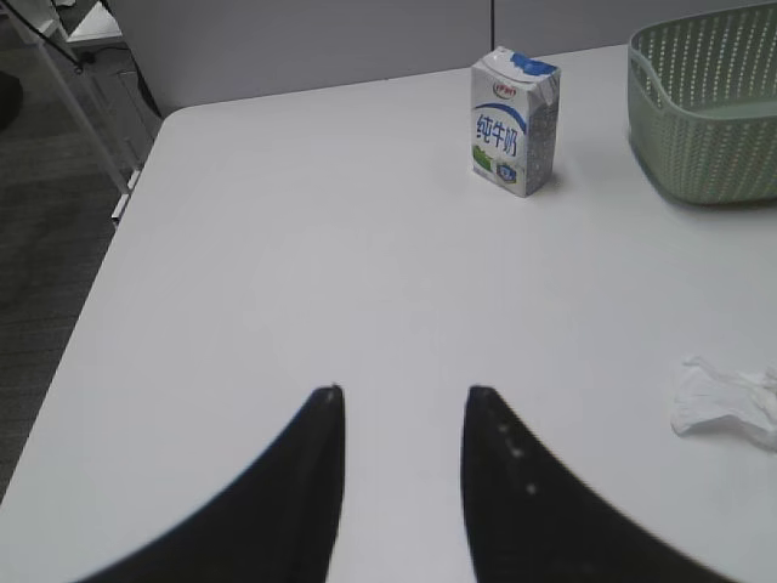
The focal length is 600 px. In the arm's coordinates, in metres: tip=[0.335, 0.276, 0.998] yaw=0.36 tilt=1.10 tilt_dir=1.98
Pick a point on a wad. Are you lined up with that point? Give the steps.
Wad: at (729, 402)
Spot straight below the gripper: below the picture
Offset right in the picture ≈ 0.182 m
Offset up in the picture ≈ 0.129 m
Picture right, in the arm's axes = (cos(yaw), sin(yaw)) = (cos(0.36), sin(0.36)) = (0.936, 0.352)
Picture up, in the arm's axes = (-sin(yaw), cos(yaw)) = (-0.352, 0.936)
Move = offset right × picture right + offset up × picture up = 0.182 × (0.936, 0.352) + 0.129 × (-0.352, 0.936) = (0.125, 0.185) m
Goal = tip + move = (0.335, 0.276) + (0.125, 0.185) = (0.460, 0.461) m
Distance to move = √(0.125² + 0.185²) = 0.223 m
Lined up (within 0.02 m)? 0.223 ≥ 0.02, so no
